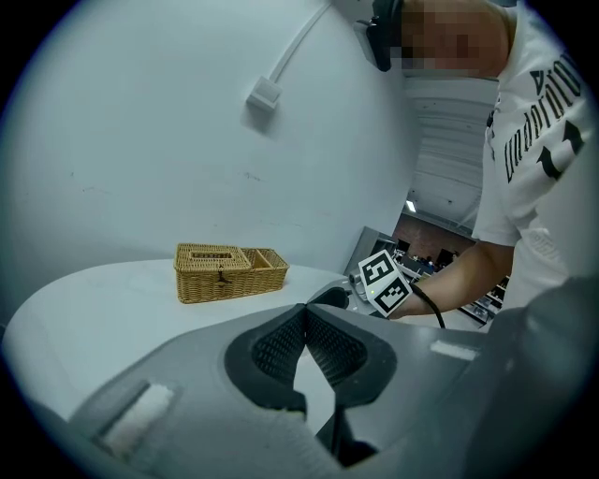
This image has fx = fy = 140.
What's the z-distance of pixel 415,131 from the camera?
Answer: roughly 121.0 cm
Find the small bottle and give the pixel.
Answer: This photo doesn't show any small bottle.
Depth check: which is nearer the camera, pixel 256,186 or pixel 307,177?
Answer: pixel 256,186
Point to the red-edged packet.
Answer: I don't see the red-edged packet anywhere in the frame.
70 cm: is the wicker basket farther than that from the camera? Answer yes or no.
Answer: no
